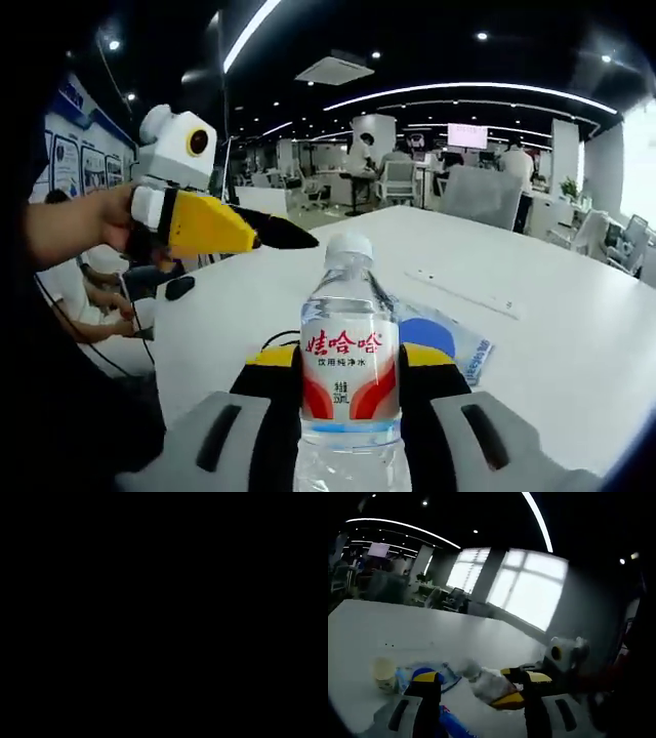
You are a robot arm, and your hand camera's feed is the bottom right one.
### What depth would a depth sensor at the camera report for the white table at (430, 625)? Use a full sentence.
Measured from the camera, the white table at (430, 625) is 2.0 feet away.

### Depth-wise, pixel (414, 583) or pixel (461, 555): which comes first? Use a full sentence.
When pixel (414, 583) and pixel (461, 555) are compared by distance to the camera, the closer is pixel (414, 583).

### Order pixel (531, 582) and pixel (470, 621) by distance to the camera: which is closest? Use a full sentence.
When pixel (531, 582) and pixel (470, 621) are compared by distance to the camera, the closer is pixel (470, 621).

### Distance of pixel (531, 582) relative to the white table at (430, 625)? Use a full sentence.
The straight-line distance between the white table at (430, 625) and pixel (531, 582) is 7.8 feet.

